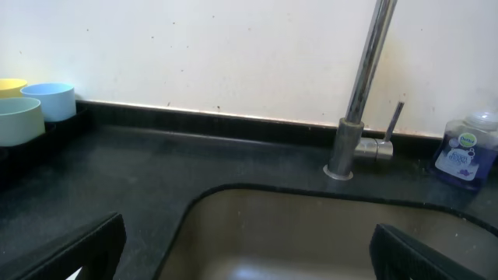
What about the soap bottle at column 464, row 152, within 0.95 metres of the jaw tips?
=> yes
